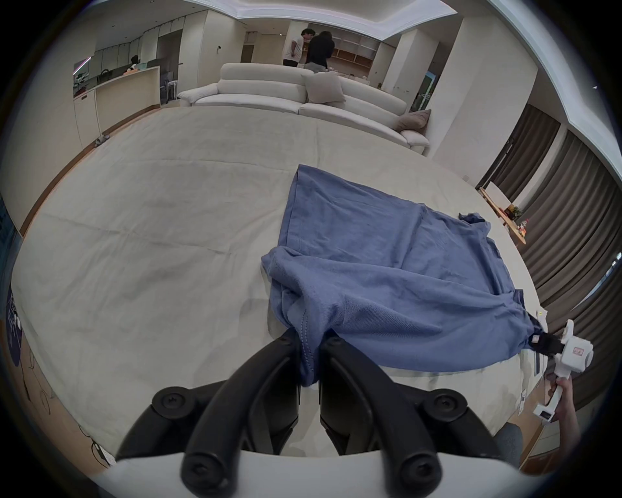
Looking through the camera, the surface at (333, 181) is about 33.5 centimeters away.
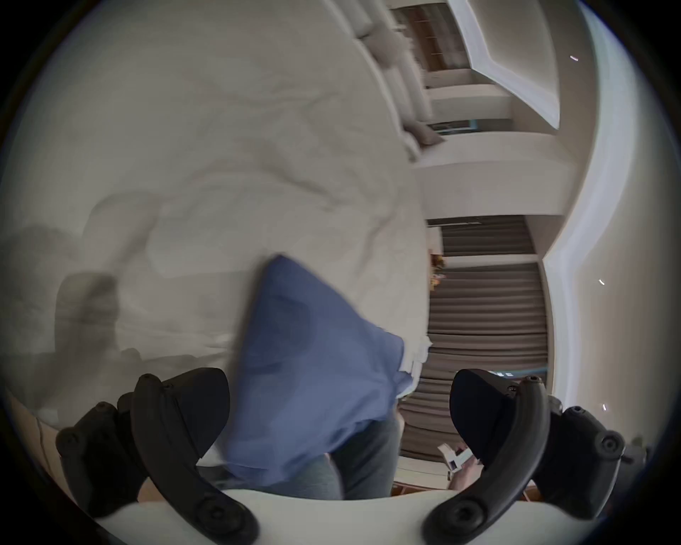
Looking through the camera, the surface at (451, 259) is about 321.6 centimeters away.
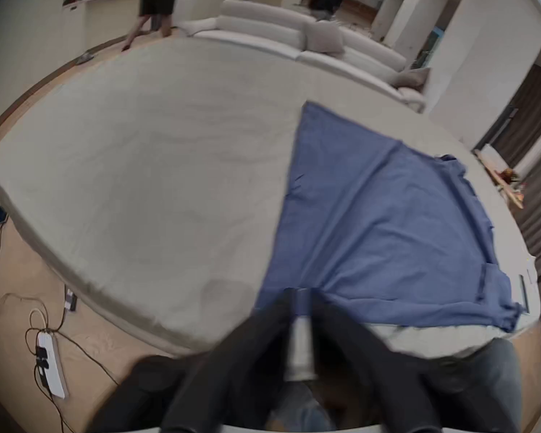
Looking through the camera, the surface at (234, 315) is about 18.7 centimeters away.
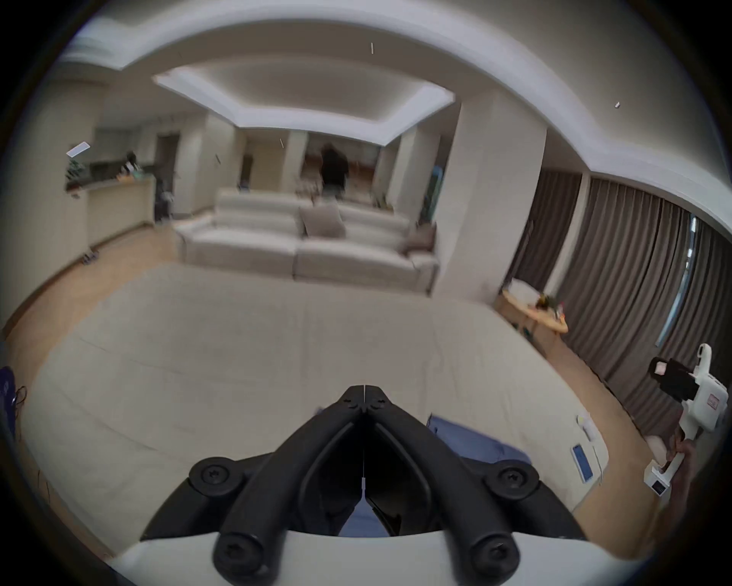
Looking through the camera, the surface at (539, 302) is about 170.1 centimeters away.
